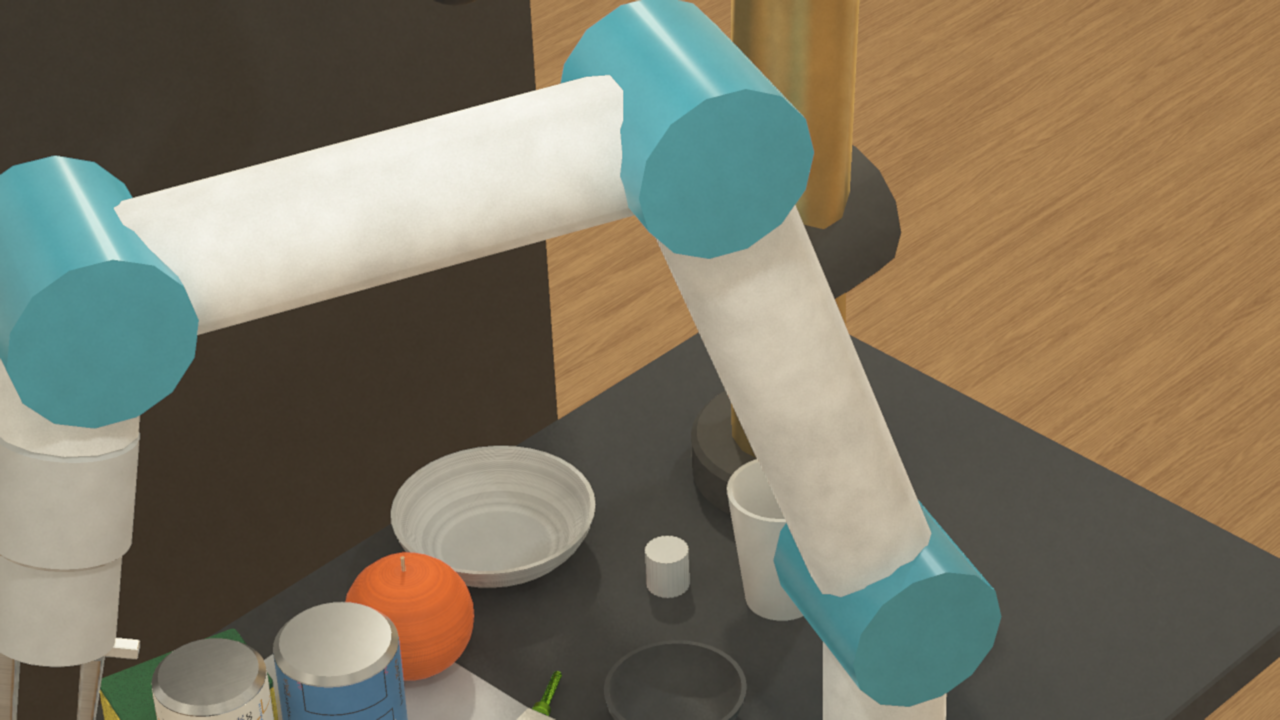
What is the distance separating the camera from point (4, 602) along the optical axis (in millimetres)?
1517

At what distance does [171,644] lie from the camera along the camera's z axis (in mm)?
2380

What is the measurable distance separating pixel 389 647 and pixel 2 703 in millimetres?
329

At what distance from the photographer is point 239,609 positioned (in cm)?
242.0

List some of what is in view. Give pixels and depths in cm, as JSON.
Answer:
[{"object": "bowl", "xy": [495, 513], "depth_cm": 210.4}]

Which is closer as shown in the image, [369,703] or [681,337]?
[369,703]

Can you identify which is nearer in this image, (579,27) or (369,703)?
(369,703)

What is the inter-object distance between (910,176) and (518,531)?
1720 mm

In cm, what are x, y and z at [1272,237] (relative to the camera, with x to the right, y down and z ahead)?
(72.4, -14.0, 359.4)

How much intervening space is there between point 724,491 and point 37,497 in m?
0.692

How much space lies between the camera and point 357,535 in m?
2.487

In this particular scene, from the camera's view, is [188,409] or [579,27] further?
[579,27]

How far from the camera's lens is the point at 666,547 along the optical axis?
2029 millimetres

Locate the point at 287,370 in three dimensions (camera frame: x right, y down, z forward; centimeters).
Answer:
(-26.4, 0.8, 235.1)

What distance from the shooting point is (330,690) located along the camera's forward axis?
1.817m

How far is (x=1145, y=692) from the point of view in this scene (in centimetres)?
194.3

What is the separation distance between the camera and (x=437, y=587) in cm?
194.0

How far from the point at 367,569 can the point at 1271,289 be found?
1.794m
